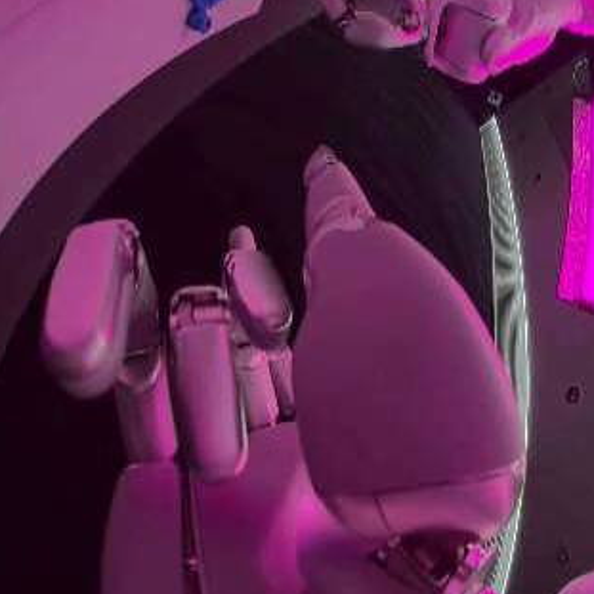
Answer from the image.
[INFO] point (474, 136) z distance from camera: 1833 mm.
[INFO] point (530, 394) depth: 901 mm.
[INFO] estimated depth of point (201, 79): 297 mm.
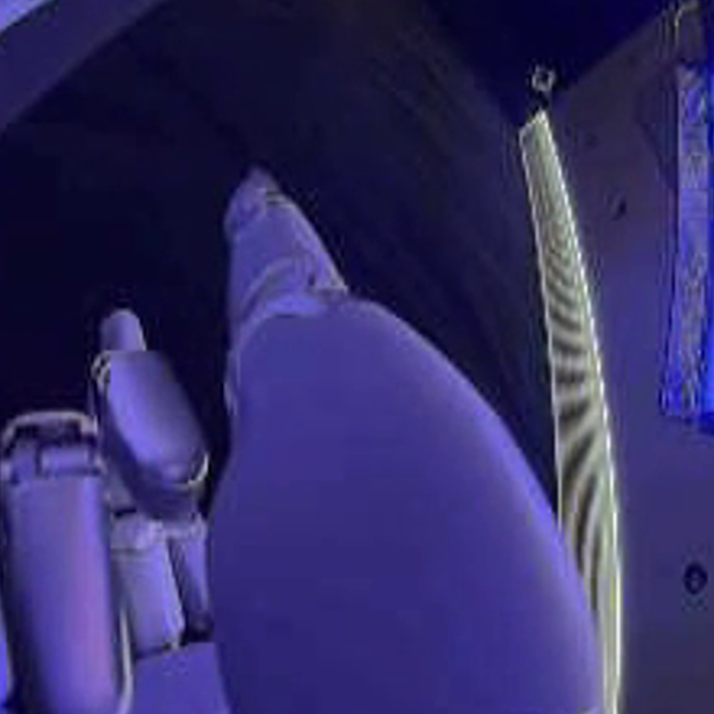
[INFO] point (524, 283) z distance from camera: 1744 mm.
[INFO] point (95, 30) depth: 319 mm.
[INFO] estimated depth of point (602, 504): 1287 mm.
